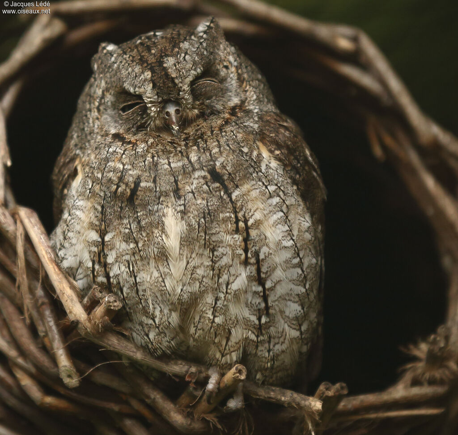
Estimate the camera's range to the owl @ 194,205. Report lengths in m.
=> 0.332m
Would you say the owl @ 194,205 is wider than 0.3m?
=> No
